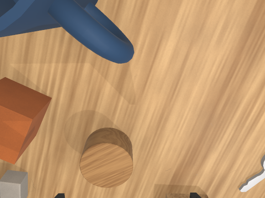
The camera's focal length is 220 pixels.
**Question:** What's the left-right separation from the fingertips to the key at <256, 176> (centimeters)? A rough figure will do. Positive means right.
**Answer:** +12

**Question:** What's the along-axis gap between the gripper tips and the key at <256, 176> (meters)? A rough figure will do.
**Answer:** 0.06

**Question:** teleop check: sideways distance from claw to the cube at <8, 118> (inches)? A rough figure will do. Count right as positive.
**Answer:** -3

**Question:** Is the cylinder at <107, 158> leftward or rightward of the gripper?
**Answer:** left

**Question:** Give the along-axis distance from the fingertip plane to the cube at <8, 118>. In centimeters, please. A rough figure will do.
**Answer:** 2

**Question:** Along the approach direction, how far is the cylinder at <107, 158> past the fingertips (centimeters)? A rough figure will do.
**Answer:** 4

